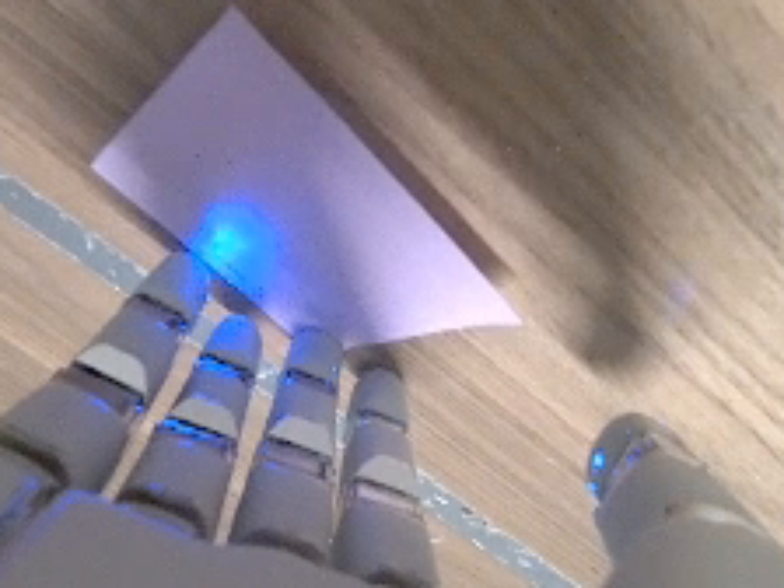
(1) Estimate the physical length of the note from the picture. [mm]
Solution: Taking its longest dimension, the note measures about 58 mm.
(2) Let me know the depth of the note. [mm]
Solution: In camera coordinates, the note has a depth of 126 mm.
